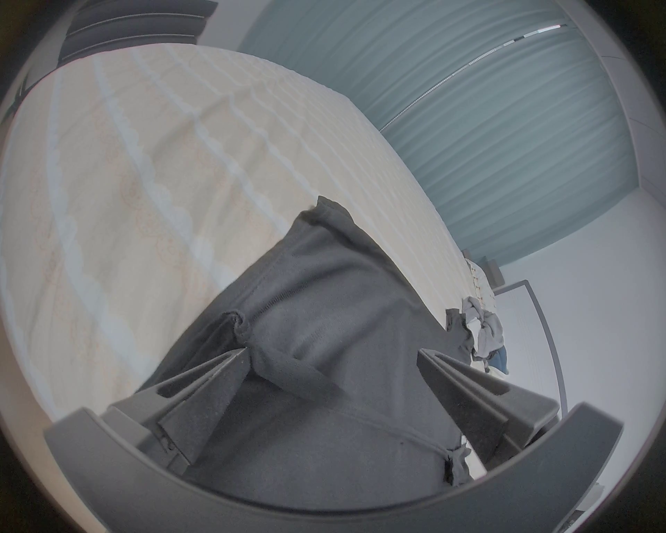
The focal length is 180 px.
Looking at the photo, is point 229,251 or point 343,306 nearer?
point 229,251

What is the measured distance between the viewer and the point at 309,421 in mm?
104

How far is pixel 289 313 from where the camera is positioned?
5.15 inches

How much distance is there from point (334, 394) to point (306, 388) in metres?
0.027

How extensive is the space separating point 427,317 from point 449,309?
0.670 ft

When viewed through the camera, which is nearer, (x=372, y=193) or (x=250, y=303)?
(x=250, y=303)

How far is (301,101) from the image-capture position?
34.1 centimetres

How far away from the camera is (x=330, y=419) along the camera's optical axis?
4.50 inches

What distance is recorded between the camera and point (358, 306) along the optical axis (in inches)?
7.24

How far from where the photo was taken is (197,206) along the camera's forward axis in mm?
116

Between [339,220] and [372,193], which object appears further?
[372,193]

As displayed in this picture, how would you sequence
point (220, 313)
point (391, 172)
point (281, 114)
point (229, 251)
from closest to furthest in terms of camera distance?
point (220, 313)
point (229, 251)
point (281, 114)
point (391, 172)

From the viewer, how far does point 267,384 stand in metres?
0.100

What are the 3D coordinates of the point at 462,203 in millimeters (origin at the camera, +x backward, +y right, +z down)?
(-1278, 1103, -534)

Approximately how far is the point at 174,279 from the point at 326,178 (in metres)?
0.237

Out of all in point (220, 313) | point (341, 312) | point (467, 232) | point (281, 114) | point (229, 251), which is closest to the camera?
point (220, 313)

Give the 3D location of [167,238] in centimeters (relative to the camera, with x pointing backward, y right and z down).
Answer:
(-9.4, -11.1, -1.8)

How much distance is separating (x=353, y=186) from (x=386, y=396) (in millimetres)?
320

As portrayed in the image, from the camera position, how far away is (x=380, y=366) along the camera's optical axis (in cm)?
17.2

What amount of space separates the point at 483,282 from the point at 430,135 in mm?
1156

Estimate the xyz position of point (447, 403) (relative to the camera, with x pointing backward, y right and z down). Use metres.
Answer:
(-0.060, 0.052, 0.062)

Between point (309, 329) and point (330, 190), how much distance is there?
0.194m

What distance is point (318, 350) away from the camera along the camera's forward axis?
5.27 inches
